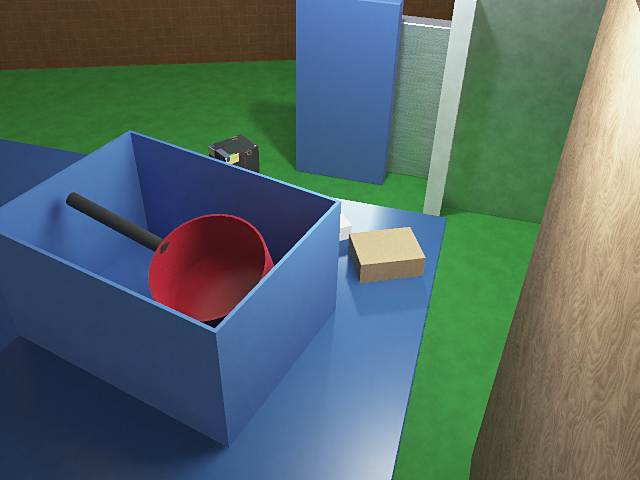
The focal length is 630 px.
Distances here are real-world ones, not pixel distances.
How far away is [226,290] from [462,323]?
1315 mm

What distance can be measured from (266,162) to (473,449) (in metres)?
1.607

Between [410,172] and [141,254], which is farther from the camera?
[410,172]

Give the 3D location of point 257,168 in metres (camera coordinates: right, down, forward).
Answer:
(-0.123, -0.141, 1.247)

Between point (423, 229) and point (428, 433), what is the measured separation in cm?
78.1

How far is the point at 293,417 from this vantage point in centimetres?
88.2

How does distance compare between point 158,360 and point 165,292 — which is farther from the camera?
point 165,292

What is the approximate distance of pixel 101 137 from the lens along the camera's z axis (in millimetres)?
3010

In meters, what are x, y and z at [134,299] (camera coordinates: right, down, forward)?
(-0.221, 0.071, 0.755)

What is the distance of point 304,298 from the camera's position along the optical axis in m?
0.909

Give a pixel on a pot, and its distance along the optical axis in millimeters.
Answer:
(195, 260), 984 millimeters

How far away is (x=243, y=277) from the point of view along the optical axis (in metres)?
0.962

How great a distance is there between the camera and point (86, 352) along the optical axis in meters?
0.903

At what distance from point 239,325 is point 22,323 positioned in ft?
1.353

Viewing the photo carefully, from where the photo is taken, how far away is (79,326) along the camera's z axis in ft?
2.849

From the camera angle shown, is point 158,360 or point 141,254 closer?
point 158,360

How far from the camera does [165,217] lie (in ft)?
3.726

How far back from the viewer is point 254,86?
11.436 ft
